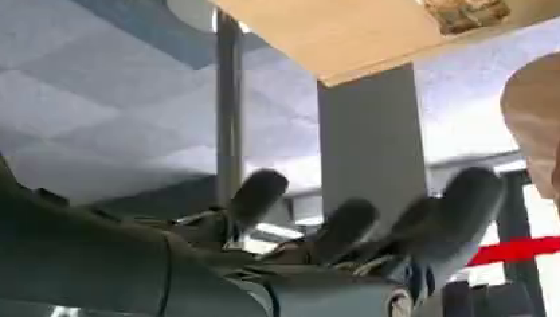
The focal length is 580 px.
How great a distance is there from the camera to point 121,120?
2.443 m

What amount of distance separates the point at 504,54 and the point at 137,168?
73.52 inches

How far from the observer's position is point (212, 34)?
72.75 inches

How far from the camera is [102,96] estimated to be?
88.33 inches

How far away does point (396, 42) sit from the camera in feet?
1.694

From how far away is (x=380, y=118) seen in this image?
109.5cm

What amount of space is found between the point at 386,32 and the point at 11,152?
257.1 cm

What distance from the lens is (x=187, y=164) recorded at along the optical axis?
2.993 meters

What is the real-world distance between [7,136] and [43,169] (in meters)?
0.448

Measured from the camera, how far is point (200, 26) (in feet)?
5.750

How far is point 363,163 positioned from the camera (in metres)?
1.079

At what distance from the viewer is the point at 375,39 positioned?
1.667 feet

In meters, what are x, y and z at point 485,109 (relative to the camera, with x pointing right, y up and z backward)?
(0.902, 0.213, -2.455)

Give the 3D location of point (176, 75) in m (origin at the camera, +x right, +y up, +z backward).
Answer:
(-0.358, 0.295, -2.104)

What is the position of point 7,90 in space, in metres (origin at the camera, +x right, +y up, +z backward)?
(-0.958, 0.246, -2.177)

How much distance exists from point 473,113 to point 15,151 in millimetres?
2040

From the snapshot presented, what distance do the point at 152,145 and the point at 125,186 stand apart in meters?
0.648

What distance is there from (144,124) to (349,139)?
1.552 m
